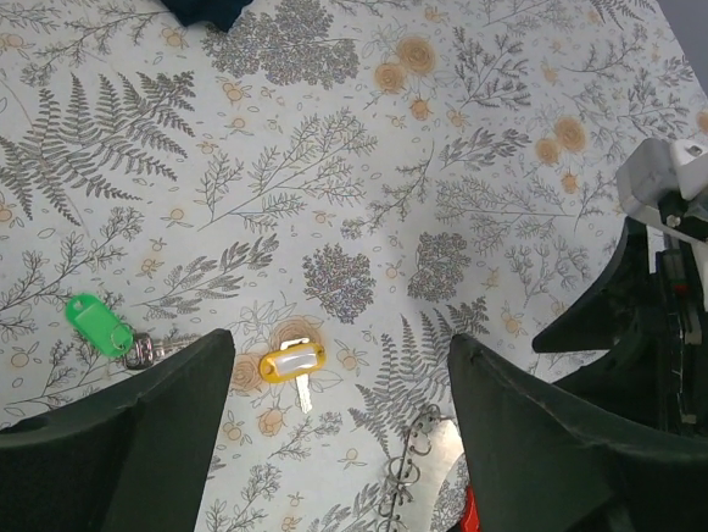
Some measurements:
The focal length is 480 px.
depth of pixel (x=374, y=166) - 40.3 centimeters
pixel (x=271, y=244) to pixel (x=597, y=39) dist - 45.4 centimeters
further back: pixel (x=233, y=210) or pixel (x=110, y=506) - pixel (x=233, y=210)
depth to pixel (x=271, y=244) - 35.7 centimeters
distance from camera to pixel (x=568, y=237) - 46.4 centimeters
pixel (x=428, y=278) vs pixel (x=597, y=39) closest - pixel (x=428, y=278)
